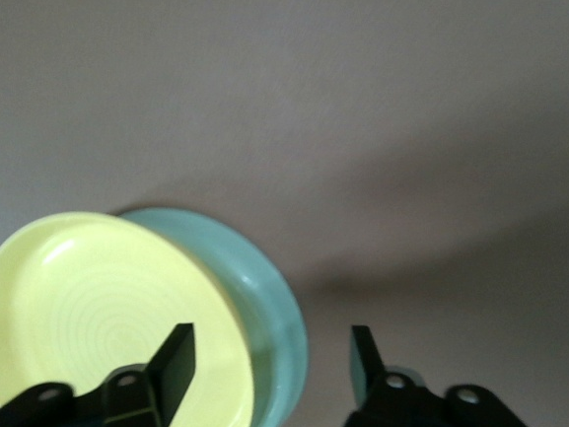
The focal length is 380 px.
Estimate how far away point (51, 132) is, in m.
0.253
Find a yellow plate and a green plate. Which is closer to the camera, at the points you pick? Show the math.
Yellow plate: at (93, 321), depth ≈ 25.5 cm
Green plate: at (274, 312), depth ≈ 22.3 cm
Comparison: 22.3 < 25.5
Answer: green plate
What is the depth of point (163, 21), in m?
0.221
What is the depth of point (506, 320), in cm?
20.3
